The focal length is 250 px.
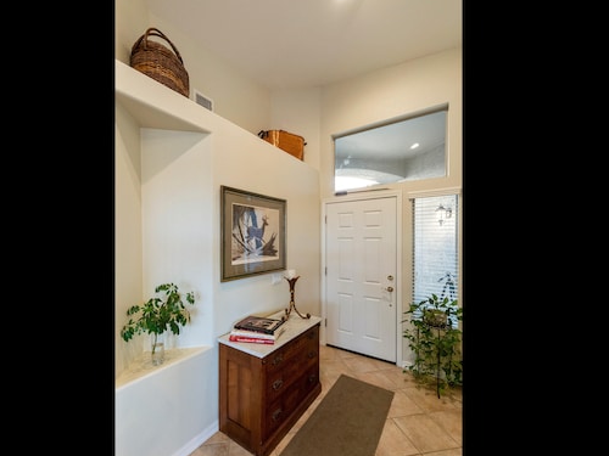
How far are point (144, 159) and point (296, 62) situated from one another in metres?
1.85

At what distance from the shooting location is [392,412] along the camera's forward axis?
1907 millimetres

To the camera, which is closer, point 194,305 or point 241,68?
point 194,305

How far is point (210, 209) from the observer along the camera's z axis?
168cm

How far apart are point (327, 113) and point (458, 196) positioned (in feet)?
5.56

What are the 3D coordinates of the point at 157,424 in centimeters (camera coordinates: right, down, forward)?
(-82, 111, 131)

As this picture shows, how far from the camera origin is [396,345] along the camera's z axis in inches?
101

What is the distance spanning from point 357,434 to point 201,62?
3.24m

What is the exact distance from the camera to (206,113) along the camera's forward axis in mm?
1708

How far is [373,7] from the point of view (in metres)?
2.11

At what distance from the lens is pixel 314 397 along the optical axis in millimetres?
1992

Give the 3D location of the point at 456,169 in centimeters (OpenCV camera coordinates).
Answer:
(138, -53, 242)

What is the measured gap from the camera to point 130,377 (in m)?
1.27

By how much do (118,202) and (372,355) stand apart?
2685 millimetres

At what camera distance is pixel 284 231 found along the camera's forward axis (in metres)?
2.38

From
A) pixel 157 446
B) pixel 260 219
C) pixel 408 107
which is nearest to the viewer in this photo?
pixel 157 446

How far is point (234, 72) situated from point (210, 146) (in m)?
1.41

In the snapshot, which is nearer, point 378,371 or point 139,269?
point 139,269

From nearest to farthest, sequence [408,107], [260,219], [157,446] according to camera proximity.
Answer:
1. [157,446]
2. [260,219]
3. [408,107]

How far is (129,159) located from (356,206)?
2150mm

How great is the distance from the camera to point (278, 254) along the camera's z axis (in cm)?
229

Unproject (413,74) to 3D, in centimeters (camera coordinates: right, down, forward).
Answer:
(107, -151, 264)

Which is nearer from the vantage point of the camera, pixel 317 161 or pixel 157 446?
pixel 157 446
